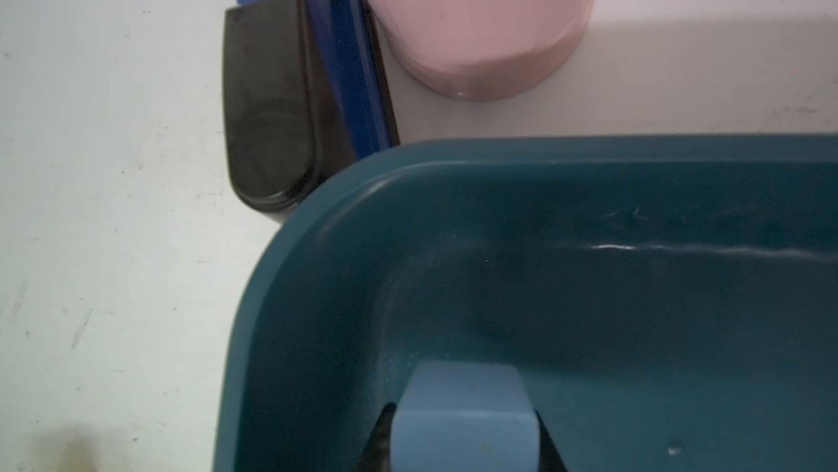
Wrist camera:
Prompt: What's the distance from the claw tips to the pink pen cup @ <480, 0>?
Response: 10.9 centimeters

